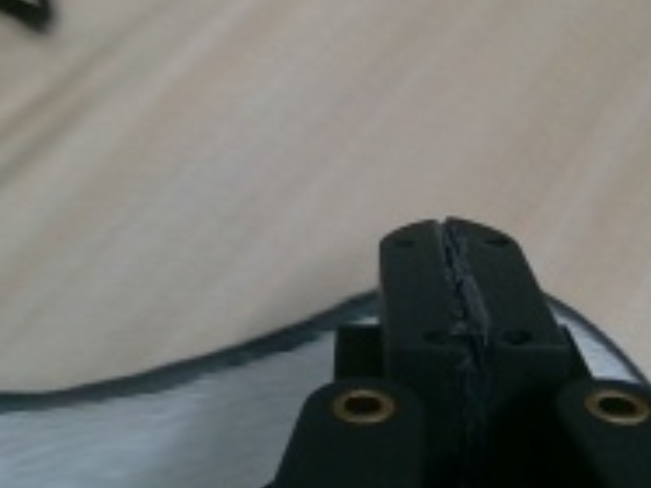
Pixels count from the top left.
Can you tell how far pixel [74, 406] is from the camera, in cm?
13.0cm
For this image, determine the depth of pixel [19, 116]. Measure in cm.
15.6cm
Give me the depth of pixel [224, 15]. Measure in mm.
173mm
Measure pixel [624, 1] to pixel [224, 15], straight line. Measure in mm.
102mm
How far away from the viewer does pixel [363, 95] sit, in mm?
167mm
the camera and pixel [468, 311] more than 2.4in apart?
yes
